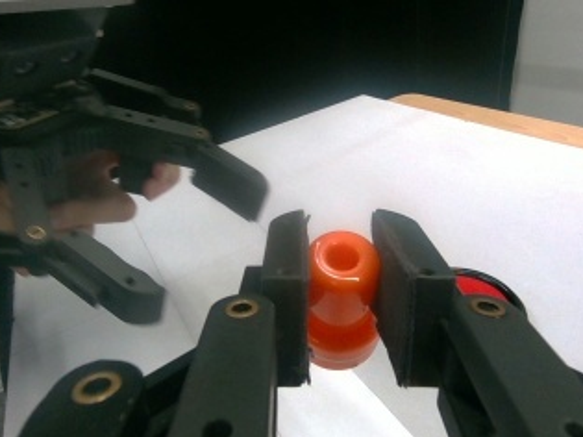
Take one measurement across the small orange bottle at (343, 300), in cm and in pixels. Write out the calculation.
Physical size ≈ 3.2 cm
Edges: (343, 232), (343, 369)
Size in pixels = 369 − 232 = 137 px
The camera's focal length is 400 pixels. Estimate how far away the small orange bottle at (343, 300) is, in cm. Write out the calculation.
Distance = focal length × physical size ÷ size in pixels = 400 × 3.2 ÷ 137 = 9.3 cm
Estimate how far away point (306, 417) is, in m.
0.199
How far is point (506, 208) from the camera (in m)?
0.323
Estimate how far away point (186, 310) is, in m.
0.280
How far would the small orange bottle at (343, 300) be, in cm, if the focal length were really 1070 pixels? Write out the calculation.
Distance = focal length × physical size ÷ size in pixels = 1070 × 3.2 ÷ 137 = 25.0 cm
